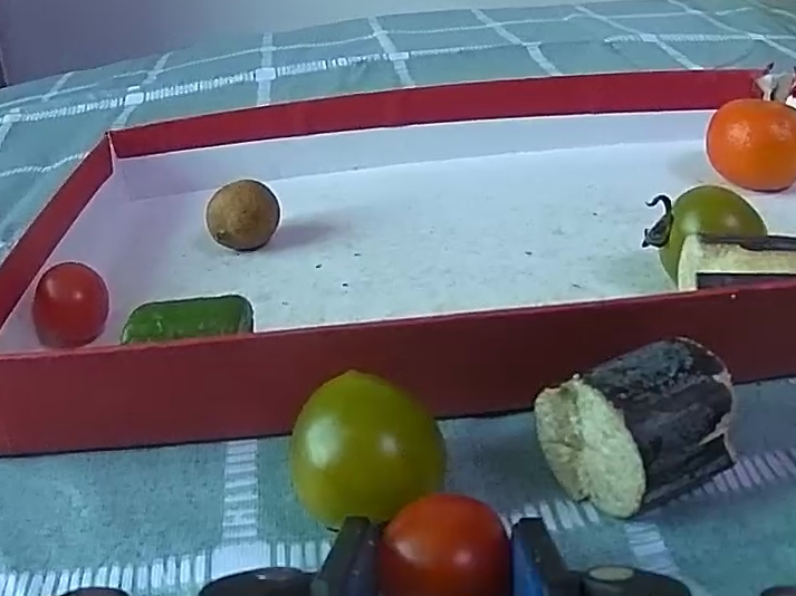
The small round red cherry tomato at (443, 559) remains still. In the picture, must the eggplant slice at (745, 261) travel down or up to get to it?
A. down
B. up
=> A
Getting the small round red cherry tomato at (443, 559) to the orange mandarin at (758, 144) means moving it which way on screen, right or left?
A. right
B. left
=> A
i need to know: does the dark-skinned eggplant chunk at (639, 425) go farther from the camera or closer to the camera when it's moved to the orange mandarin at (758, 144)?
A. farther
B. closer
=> A
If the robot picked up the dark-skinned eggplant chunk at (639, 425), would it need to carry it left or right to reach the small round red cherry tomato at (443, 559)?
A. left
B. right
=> A
